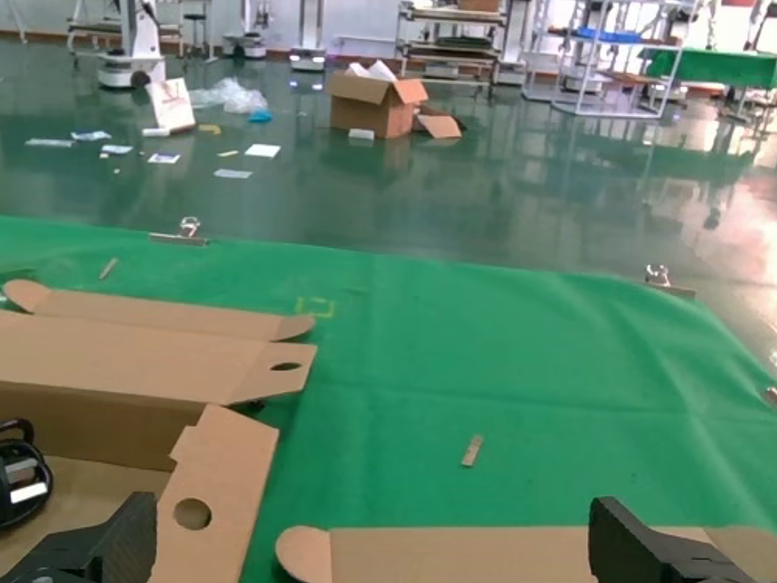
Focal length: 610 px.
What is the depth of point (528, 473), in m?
0.431
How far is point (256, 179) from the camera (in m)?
3.273
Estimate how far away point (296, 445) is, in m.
0.443
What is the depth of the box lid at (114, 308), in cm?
59.8
